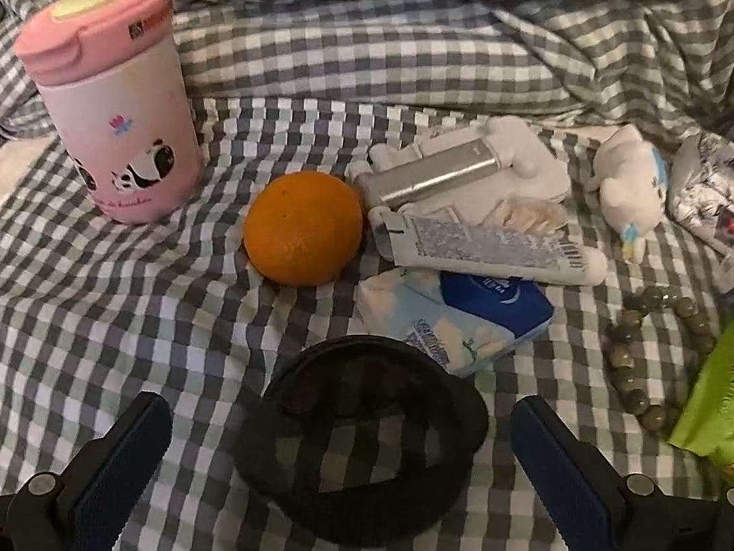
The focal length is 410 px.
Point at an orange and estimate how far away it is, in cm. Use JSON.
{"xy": [305, 224], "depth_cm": 17.3}
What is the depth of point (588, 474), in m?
0.068
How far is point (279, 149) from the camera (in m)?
0.260
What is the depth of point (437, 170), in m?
0.192
